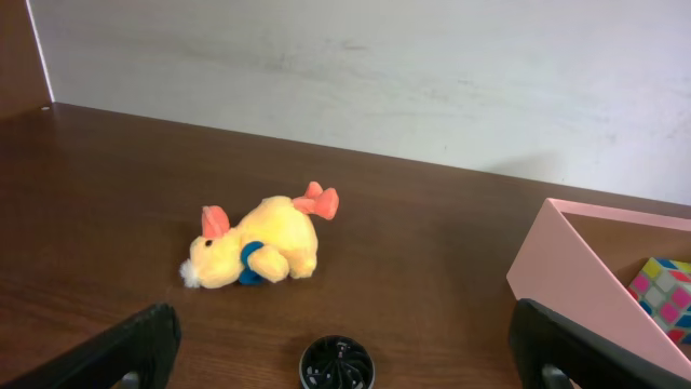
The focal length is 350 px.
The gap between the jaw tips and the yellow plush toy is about 22.2 centimeters.
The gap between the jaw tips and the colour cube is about 38.6 centimeters.
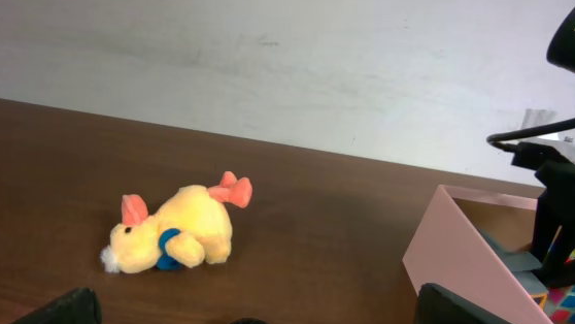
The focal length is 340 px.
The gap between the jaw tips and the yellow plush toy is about 22.2 centimeters.
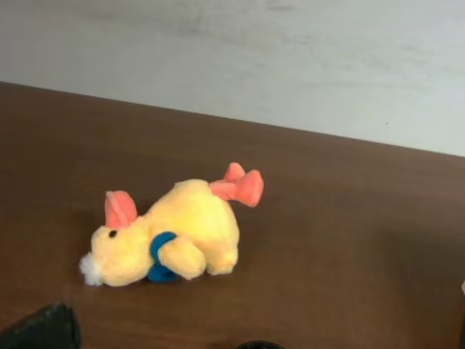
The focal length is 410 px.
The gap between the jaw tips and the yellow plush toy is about 22.2 centimeters.
